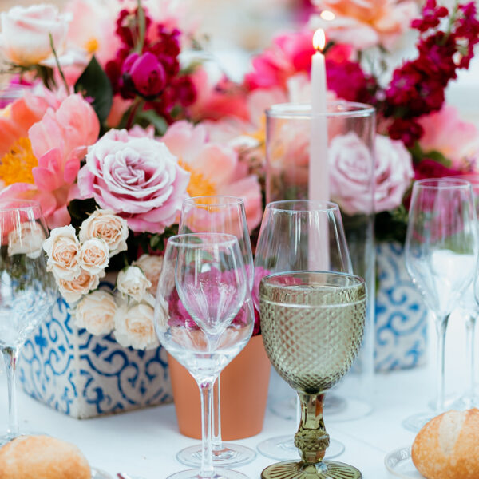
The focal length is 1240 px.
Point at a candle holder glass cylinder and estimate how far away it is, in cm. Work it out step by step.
Position in the image: (340, 182)
Edges: (309, 105), (366, 412)
Size in pixels = sqrt((366 - 309)**2 + (412 - 105)**2) = 312 px
Actual size ~ 30.1 cm
Distance = focal length * actual size / size in pixels = 1240 * 30.1 / 312 = 119.6 cm
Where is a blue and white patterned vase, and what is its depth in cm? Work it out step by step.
Position in the image: (89, 370)
Edges: (21, 354), (171, 390)
Size in pixels = sqrt((171 - 21)**2 + (390 - 354)**2) = 154 px
Actual size ~ 14.6 cm
Distance = focal length * actual size / size in pixels = 1240 * 14.6 / 154 = 117.6 cm
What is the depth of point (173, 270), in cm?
96.1
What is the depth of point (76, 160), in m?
1.113
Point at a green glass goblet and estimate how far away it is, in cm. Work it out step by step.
Position in the image: (312, 354)
Edges: (310, 477), (312, 271)
Size in pixels = sqrt((312 - 310)**2 + (477 - 271)**2) = 206 px
Actual size ~ 16.3 cm
Distance = focal length * actual size / size in pixels = 1240 * 16.3 / 206 = 98.1 cm
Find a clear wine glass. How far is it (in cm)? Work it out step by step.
Position in the image: (236, 227)
Edges: (217, 195), (219, 464)
Size in pixels = sqrt((219 - 217)**2 + (464 - 195)**2) = 269 px
Actual size ~ 22.4 cm
Distance = focal length * actual size / size in pixels = 1240 * 22.4 / 269 = 103.3 cm
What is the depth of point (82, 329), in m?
1.143
